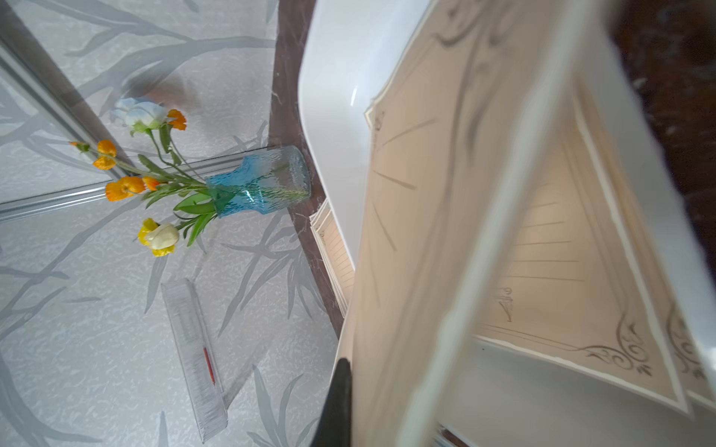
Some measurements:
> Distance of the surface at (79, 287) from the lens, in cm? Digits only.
63.9
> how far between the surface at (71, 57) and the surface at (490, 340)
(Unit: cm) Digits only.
70.6
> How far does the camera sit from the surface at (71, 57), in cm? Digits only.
40.8
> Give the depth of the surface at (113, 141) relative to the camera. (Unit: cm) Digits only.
58.4
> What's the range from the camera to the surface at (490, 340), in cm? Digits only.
23.9
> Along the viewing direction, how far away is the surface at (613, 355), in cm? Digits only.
15.4
